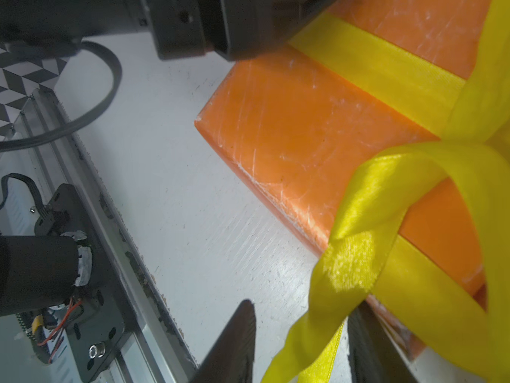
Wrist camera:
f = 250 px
The side-to-side move that centers the gripper on the yellow ribbon at (397, 77) is thirty-seven millimetres right.
The range from the camera to the yellow ribbon at (397, 77) is ninety-six millimetres.
